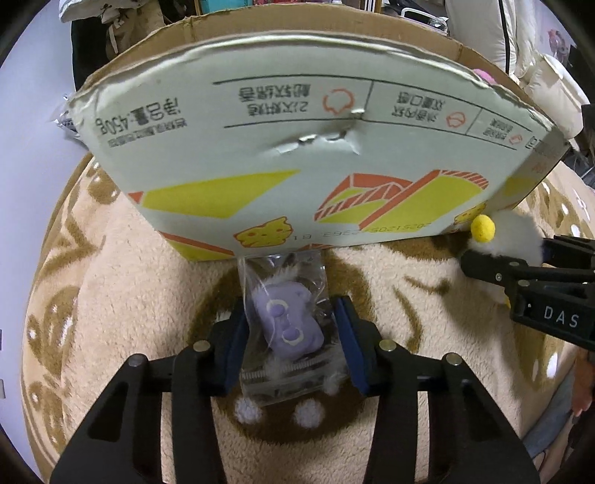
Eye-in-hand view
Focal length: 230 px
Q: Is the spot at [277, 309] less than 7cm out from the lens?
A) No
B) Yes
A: A
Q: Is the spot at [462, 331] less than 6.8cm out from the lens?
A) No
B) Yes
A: A
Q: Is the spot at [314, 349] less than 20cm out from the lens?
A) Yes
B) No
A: A
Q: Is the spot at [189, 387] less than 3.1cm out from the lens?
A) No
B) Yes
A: A
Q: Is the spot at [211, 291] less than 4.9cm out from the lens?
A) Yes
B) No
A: B
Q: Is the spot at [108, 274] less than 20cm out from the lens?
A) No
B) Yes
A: B
